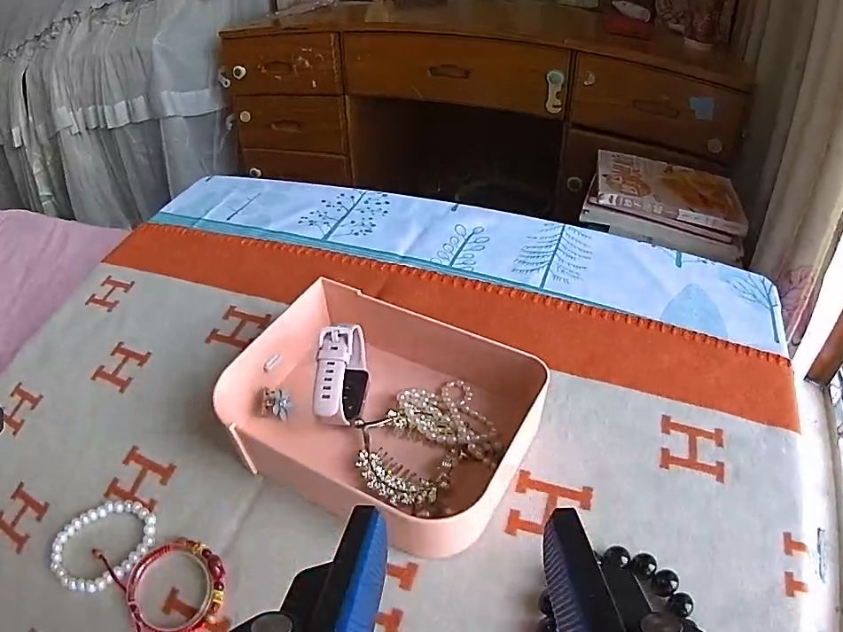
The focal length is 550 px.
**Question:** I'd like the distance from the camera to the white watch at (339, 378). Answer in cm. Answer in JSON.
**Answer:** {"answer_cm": 30.5}

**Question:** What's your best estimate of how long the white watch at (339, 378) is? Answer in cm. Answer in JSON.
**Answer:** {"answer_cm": 5.7}

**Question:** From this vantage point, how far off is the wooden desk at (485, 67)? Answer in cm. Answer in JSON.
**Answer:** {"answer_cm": 93.6}

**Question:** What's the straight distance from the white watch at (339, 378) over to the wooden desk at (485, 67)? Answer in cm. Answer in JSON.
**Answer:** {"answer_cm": 90.1}

